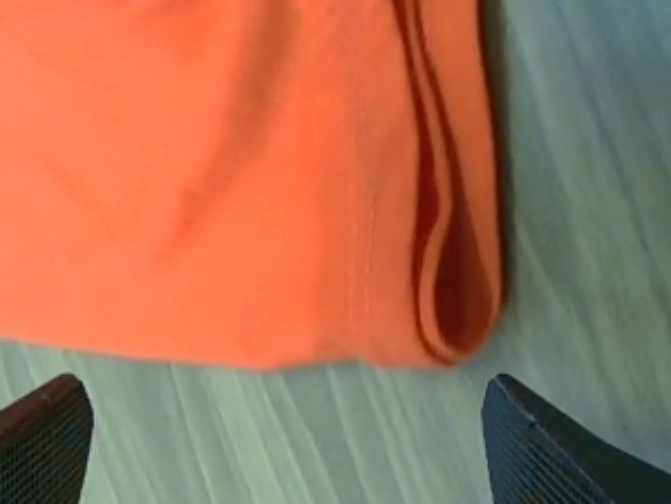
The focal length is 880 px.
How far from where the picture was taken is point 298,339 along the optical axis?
211 millimetres

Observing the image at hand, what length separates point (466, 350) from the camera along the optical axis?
17.8 cm

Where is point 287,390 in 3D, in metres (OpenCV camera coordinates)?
(-0.012, 0.035, 0.219)

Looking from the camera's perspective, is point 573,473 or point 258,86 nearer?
point 573,473

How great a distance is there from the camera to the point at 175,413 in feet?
0.817

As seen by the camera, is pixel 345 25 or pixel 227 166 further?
pixel 227 166

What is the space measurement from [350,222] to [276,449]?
0.070 meters

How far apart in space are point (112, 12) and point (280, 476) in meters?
0.130

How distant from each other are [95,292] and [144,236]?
32mm

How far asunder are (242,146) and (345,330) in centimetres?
5.1

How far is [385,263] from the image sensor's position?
0.180 meters

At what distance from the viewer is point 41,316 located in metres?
0.283

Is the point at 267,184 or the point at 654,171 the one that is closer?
the point at 654,171

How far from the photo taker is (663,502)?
0.292ft

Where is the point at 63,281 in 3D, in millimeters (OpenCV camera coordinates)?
(-85, 9, 272)

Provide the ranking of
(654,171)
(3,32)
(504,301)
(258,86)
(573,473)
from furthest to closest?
(3,32) → (258,86) → (504,301) → (654,171) → (573,473)

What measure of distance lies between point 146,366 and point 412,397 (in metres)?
0.094

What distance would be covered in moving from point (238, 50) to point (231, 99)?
0.013 m

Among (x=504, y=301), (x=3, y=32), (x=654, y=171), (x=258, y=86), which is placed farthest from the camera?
(x=3, y=32)

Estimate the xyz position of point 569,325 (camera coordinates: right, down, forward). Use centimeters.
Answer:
(4.4, 1.4, 16.7)

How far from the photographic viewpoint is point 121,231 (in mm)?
248

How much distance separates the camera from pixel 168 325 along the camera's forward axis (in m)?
0.243

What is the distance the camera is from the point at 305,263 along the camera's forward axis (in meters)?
0.203
